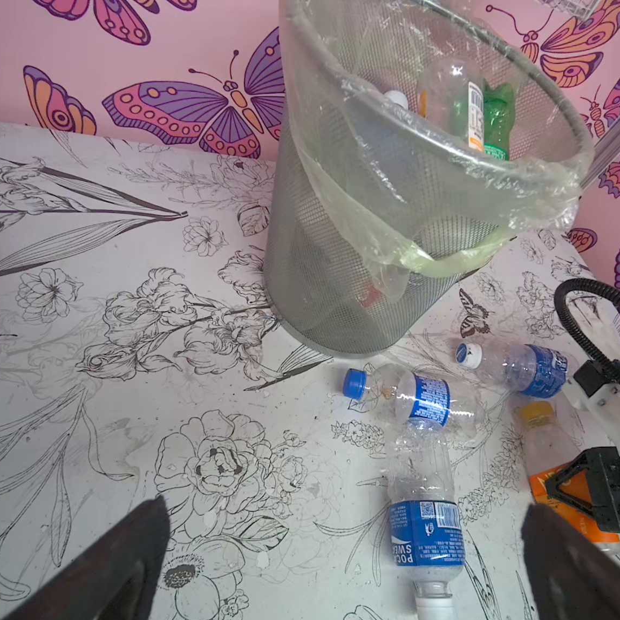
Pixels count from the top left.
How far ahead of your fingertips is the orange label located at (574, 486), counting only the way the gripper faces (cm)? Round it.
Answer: Approx. 21 centimetres.
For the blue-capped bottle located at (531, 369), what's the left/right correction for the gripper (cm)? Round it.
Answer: Right: 24 centimetres.
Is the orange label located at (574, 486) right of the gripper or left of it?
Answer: Right.
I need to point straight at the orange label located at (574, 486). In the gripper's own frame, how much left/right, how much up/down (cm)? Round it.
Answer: Right: 25 centimetres; down: 24 centimetres.
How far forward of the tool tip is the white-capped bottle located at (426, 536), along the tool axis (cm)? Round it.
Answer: Approx. 14 centimetres.
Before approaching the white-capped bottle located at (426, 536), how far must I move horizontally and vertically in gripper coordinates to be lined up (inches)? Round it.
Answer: Right: 3 inches; down: 9 inches.
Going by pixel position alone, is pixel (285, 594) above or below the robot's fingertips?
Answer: Below.
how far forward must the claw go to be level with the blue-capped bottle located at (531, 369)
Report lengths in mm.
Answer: Approx. 331 millimetres.
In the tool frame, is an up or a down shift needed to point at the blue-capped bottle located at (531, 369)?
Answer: Down.
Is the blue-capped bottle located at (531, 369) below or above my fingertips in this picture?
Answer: Above.
